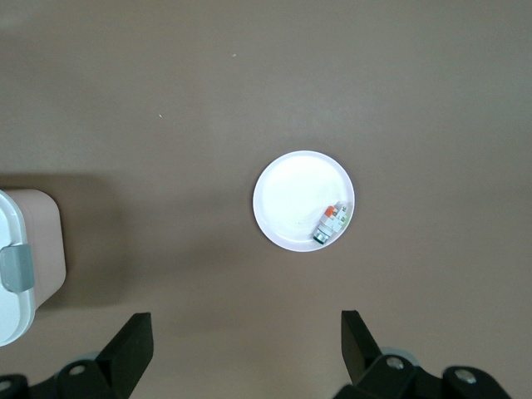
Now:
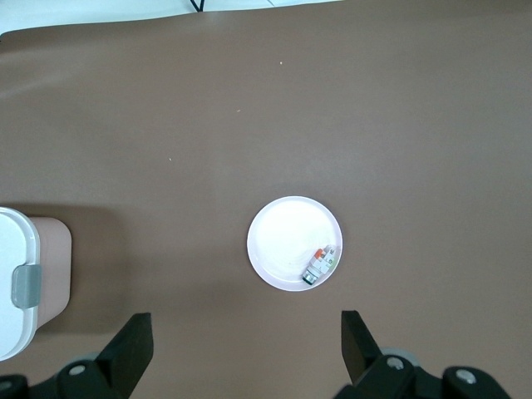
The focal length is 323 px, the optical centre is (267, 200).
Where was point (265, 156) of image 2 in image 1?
[267, 107]
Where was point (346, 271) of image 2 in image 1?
[357, 227]
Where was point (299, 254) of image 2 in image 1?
[308, 213]
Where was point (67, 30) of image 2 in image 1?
out of view
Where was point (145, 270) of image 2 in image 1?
[145, 239]
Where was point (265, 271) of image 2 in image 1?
[273, 232]
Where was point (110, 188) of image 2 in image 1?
[94, 151]
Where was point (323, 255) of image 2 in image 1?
[335, 213]
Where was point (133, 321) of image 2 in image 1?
on the gripper
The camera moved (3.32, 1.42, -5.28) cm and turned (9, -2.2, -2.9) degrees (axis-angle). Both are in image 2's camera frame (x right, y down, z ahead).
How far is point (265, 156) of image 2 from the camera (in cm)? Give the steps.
Same point in image 1: (267, 107)
Lens distortion: small
Without the rotation = (267, 107) rotated by (-9, 2.2, 2.9) degrees = (283, 160)
Parallax in x = 283 - 265 = 18 px
Pixels from centre = 283 - 267 = 16 px
Depth = (focal length × move right - pixels from centre × move ahead) / parallax = (323 × 3.32 - 16 × (-5.28)) / 18 = (1072.36 - (-84.48)) / 18 = 1156.84 / 18 = 64.3 cm
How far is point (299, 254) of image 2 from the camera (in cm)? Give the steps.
Same point in image 1: (308, 213)
Lens distortion: small
Without the rotation = (308, 213) rotated by (-9, 2.2, 2.9) degrees = (320, 267)
Parallax in x = 320 - 299 = 21 px
Pixels from centre = 320 - 267 = 53 px
Depth = (focal length × move right - pixels from centre × move ahead) / parallax = (323 × 3.32 - 53 × (-5.28)) / 21 = (1072.36 - (-279.84)) / 21 = 1352.2 / 21 = 64.4 cm
